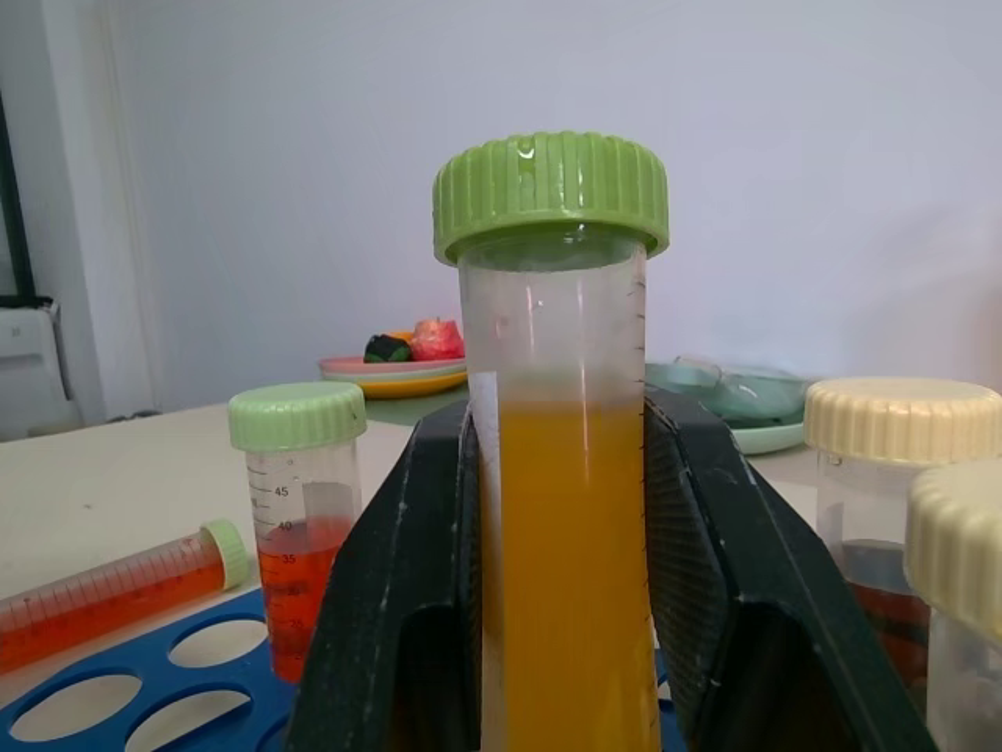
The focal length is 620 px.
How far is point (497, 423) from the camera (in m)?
0.079
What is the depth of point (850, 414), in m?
0.127
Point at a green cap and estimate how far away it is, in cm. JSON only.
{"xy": [540, 179], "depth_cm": 7.2}
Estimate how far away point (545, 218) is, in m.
0.072
